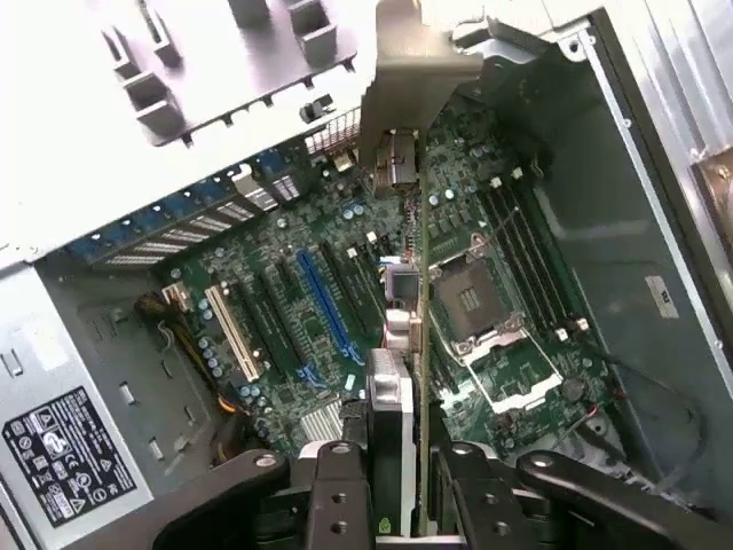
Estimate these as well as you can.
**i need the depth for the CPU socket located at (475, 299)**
Looks like 39.8 centimetres.

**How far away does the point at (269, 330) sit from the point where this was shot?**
Approximately 39.0 centimetres.

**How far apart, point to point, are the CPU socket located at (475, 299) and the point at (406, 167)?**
About 29.0 centimetres apart.

